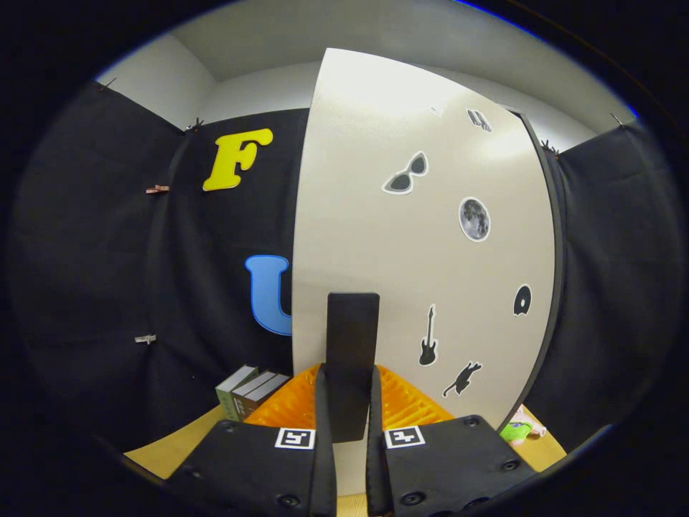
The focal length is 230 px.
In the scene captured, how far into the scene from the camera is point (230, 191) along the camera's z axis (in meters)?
0.78

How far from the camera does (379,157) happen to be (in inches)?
7.11

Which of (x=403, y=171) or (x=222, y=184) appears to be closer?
(x=403, y=171)

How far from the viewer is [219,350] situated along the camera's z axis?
2.360 ft

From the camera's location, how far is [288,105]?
87.8 cm

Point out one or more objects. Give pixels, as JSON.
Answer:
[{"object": "wooden worktop", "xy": [178, 444]}, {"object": "pale cabinet door", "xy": [387, 236]}, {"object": "grey moon disc", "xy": [473, 218]}, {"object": "small dark disc", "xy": [522, 300]}, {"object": "black guitar", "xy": [428, 342]}]

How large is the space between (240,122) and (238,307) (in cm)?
92.0

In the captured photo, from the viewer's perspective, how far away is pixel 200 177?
81.4 cm

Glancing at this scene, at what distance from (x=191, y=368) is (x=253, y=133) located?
1148 millimetres

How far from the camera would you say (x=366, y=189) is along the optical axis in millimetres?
178

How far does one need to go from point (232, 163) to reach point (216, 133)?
0.30m

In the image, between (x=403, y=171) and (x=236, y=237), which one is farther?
(x=236, y=237)

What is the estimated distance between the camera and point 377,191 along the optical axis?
179 millimetres

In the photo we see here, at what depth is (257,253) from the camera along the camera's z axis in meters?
0.74

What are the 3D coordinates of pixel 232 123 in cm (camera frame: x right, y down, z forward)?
(-52.4, -72.5, 83.1)

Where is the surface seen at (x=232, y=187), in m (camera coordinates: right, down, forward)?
(-0.421, -0.311, 0.777)

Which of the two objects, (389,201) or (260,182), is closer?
(389,201)

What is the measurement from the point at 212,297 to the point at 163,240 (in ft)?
1.30
